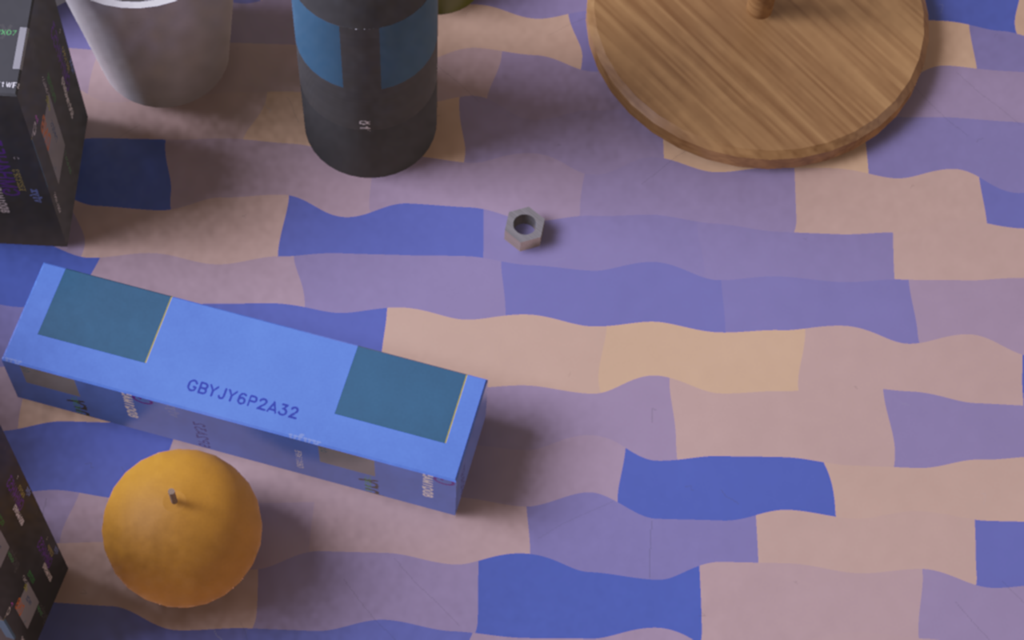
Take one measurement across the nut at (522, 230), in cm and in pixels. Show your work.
Actual size ≈ 2.0 cm
Endpoints: (519, 250), (528, 207)
Size in the image = √((528 - 519)² + (250 - 207)²) = 44 px
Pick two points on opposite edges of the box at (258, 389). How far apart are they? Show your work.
Actual size ≈ 19.3 cm
Endpoints: (17, 324), (474, 448)
Size in the image = √((474 - 17)² + (448 - 324)²) = 474 px
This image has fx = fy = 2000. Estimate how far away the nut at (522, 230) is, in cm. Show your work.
Depth = focal length · actual size / size in the image = 2000 · 2.0 / 44 = 90.9 cm
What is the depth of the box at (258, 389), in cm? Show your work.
Depth = focal length · actual size / size in the image = 2000 · 19.3 / 474 = 81.4 cm
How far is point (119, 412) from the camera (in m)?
0.82
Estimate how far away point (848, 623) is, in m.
0.81
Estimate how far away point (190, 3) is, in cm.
82.7
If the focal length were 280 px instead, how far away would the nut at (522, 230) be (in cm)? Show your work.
Depth = focal length · actual size / size in the image = 280 · 2.0 / 44 = 12.7 cm
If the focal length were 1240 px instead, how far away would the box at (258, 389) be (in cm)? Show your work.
Depth = focal length · actual size / size in the image = 1240 · 19.3 / 474 = 50.5 cm
